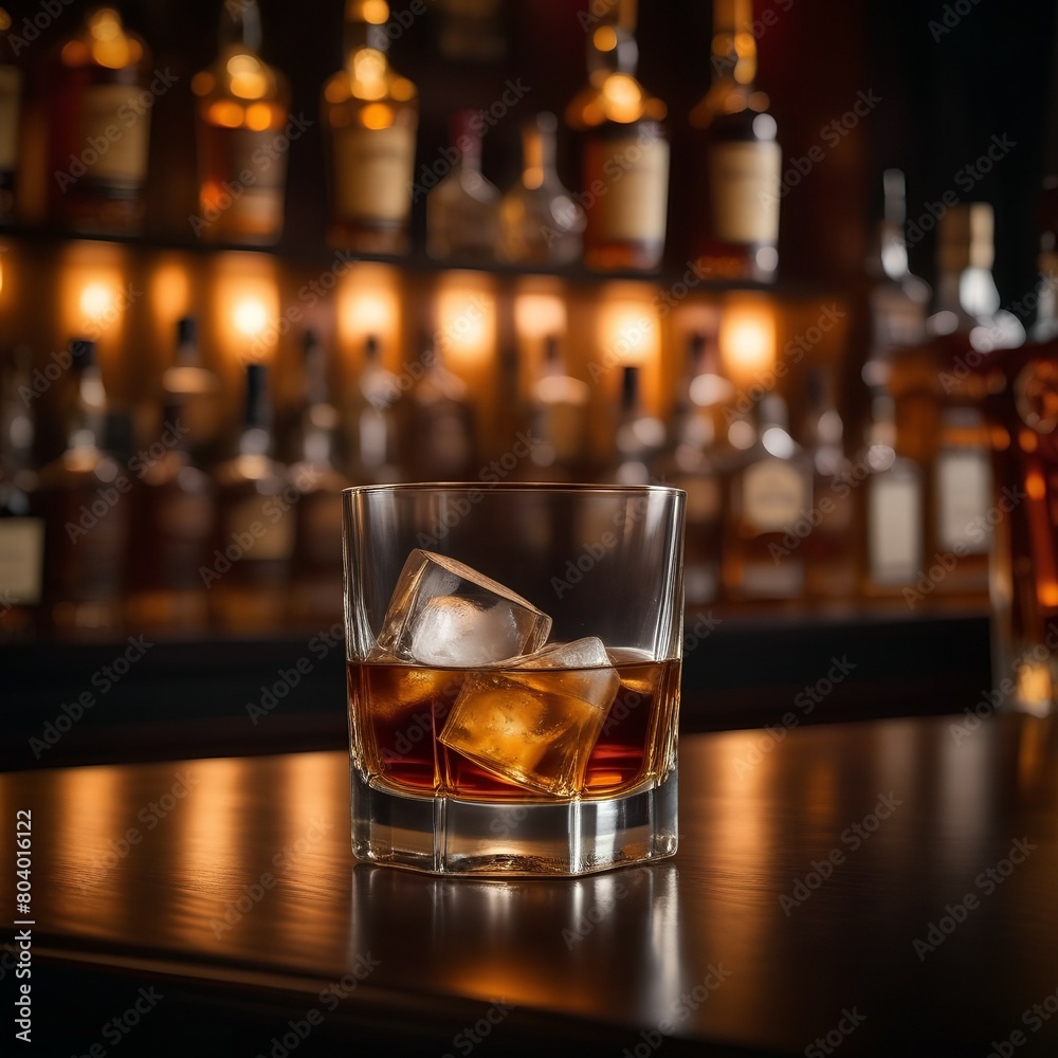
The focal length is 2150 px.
<question>What's the length of the vector from the whiskey glass at (x=514, y=674) to the ice cube at (x=457, y=616)?</question>
<answer>0.019 m</answer>
<question>distance from point (x=809, y=561) to the glass rim at (x=516, y=488)?</question>
<answer>1.330 m</answer>
<question>From where the camera is, is the glass base the more distant one compared to the liquor bottle at (x=959, y=405)?</question>
<answer>No</answer>
<question>Hey, which is nearer the camera, the ice cube at (x=457, y=616) or point (x=113, y=730)?</question>
<answer>The ice cube at (x=457, y=616)</answer>
<question>camera to the whiskey glass at (x=514, y=674) distance pls</question>
<answer>0.501 m</answer>
<question>Where along the depth axis is the glass rim, counting from the camera?</question>
<answer>0.493 m</answer>
<question>Need depth of point (x=183, y=18) from the camera.</question>
<answer>1.613 m</answer>
